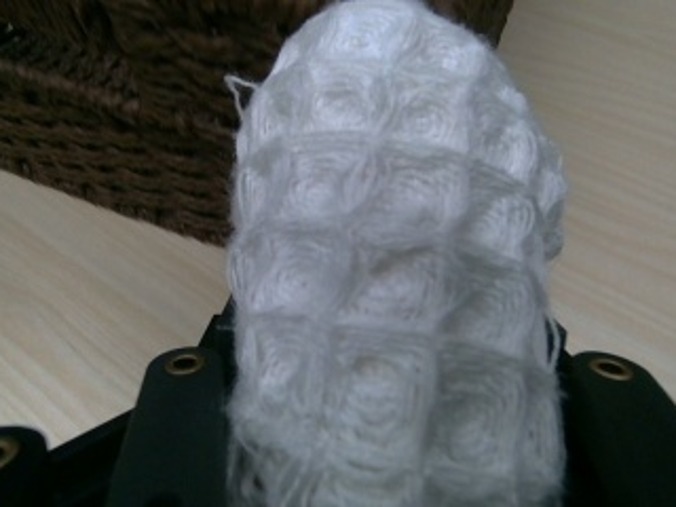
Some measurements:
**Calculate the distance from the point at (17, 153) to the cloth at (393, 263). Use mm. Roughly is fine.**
216 millimetres.

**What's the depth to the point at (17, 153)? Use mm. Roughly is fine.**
206 millimetres.

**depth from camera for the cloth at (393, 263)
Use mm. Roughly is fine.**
64 millimetres.

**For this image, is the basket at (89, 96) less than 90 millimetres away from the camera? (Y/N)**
N.

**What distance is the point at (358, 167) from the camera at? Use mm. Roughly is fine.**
67 millimetres.

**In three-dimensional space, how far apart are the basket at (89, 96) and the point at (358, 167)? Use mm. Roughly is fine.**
128 millimetres.

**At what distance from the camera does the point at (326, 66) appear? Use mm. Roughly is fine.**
72 millimetres.

